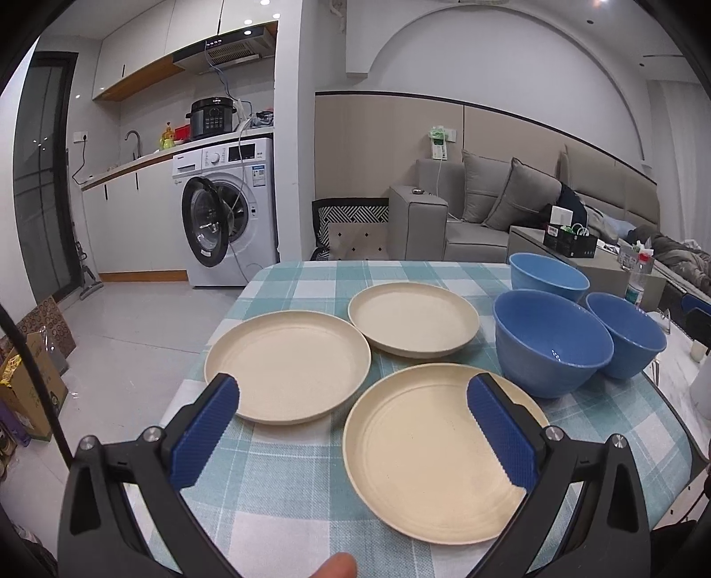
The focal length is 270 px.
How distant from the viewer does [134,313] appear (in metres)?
1.249

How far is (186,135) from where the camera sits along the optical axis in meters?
1.469

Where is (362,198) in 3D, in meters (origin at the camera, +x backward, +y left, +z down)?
(-1.811, -0.064, -0.671)

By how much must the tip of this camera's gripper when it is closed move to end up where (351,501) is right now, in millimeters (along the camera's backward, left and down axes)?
(-43, 2, 131)

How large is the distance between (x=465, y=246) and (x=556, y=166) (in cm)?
147.6

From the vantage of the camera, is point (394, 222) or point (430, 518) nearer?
point (430, 518)

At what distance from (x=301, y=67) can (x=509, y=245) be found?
135.3cm

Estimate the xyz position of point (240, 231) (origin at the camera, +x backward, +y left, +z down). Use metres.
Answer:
(-1.362, 0.612, -0.343)

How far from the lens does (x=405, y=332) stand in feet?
1.281

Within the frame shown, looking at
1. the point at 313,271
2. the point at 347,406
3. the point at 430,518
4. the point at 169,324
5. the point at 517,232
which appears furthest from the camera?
the point at 169,324

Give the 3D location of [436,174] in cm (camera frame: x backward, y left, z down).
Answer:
(-159.2, -53.8, -78.0)

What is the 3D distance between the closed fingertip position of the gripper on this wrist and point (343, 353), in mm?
210

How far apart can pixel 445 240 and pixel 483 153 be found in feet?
3.388

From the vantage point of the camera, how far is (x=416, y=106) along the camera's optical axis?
1504mm

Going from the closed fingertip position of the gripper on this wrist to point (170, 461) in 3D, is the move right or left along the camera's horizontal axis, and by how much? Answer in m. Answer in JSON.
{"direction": "left", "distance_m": 0.051}

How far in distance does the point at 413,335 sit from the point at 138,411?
3.183 ft

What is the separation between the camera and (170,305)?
1.342 m

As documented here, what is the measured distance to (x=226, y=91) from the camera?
4.671 feet

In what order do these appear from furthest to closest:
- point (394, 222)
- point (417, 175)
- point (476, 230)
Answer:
point (417, 175), point (394, 222), point (476, 230)

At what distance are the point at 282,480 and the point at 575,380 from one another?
291 mm

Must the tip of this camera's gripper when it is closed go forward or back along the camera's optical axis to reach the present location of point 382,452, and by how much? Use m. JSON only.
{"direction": "forward", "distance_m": 0.080}

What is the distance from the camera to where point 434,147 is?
1.584 metres

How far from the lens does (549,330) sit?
30.8 centimetres

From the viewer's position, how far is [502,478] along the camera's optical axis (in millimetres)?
171

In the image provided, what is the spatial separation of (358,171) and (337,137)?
29.0 cm

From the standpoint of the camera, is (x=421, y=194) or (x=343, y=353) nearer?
(x=343, y=353)

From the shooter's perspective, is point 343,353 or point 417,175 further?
point 417,175
